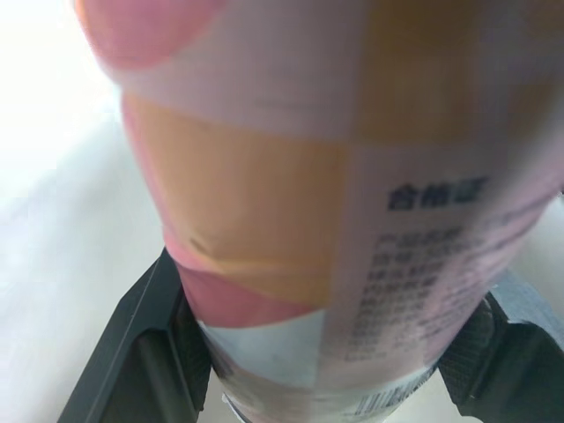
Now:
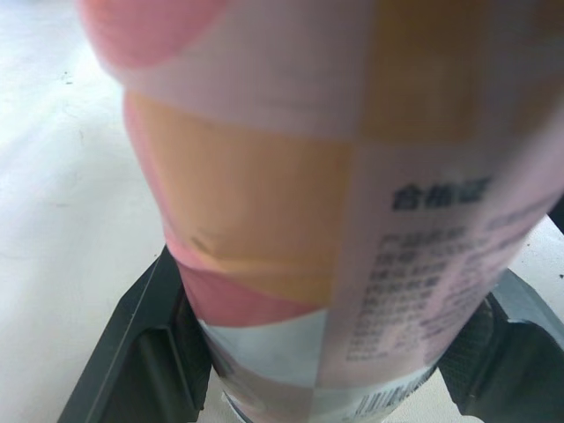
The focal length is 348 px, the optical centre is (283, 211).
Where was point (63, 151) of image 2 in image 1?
hidden
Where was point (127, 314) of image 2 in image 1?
on the gripper
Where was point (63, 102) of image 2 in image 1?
hidden
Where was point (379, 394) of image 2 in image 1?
on the gripper
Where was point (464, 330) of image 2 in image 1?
on the gripper
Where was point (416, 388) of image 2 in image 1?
on the gripper
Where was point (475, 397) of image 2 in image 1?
on the gripper
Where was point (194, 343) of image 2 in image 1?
on the gripper
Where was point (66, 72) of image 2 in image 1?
hidden
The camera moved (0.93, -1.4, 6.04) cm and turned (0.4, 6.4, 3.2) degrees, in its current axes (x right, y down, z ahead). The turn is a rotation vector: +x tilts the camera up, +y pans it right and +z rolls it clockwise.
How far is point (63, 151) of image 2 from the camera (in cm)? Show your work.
In image 1: hidden, so can't triangulate
Depth ≈ 16.3 cm
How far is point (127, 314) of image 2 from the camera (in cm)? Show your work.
In image 1: it moves with the camera, so can't triangulate
Depth ≈ 6.0 cm
